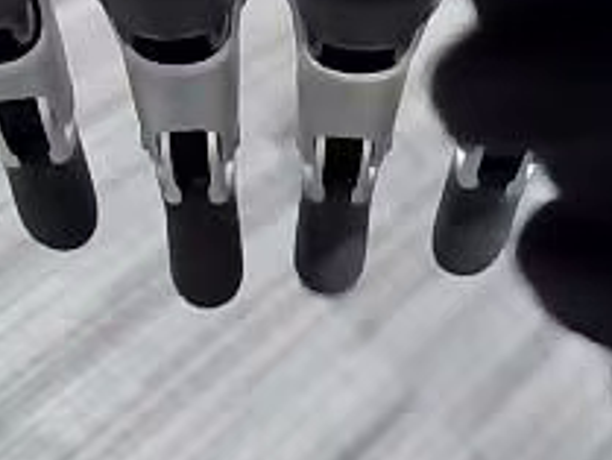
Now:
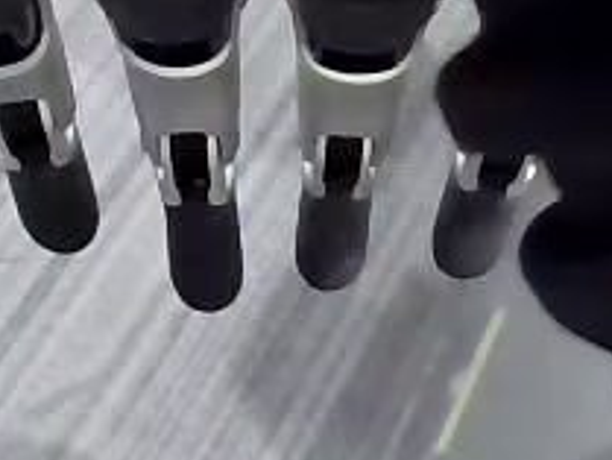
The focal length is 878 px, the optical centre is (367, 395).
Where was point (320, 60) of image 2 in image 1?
on the gripper
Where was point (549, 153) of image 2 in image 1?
on the gripper
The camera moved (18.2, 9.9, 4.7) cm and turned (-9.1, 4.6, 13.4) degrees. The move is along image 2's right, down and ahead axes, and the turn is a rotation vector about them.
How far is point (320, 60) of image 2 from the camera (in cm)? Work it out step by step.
In image 1: it moves with the camera, so can't triangulate
Estimated depth: about 11.4 cm
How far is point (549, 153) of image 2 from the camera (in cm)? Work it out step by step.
In image 1: it moves with the camera, so can't triangulate
Estimated depth: about 6.4 cm
